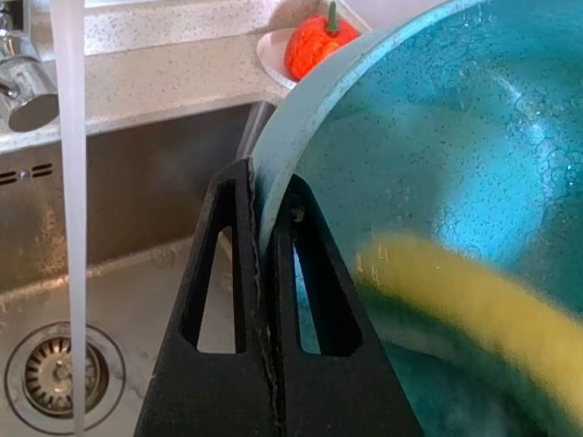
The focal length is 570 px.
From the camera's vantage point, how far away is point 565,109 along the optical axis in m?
0.213

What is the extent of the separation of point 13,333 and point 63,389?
75 millimetres

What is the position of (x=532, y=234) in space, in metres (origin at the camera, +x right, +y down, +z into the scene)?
(0.091, 0.006, 0.238)

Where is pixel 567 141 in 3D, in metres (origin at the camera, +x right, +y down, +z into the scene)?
(0.097, -0.028, 0.223)

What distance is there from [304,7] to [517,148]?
47.9 centimetres

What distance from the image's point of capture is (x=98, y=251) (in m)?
0.568

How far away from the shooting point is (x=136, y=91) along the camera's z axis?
1.682 ft

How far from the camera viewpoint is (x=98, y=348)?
0.567m

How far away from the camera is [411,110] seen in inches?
8.00

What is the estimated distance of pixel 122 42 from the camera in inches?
21.16

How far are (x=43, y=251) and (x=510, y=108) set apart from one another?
448mm

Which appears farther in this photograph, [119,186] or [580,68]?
[119,186]

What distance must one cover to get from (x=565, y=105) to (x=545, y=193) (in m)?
0.038

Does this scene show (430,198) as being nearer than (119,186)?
Yes

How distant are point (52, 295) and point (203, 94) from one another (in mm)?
260

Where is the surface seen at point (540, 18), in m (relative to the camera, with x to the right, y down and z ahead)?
(0.068, -0.056, 0.171)

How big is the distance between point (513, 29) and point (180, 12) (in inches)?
17.23

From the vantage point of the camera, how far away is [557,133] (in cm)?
22.2

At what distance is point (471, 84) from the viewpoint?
0.205 meters

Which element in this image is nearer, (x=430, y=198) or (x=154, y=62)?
(x=430, y=198)

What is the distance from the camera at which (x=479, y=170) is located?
0.736 ft
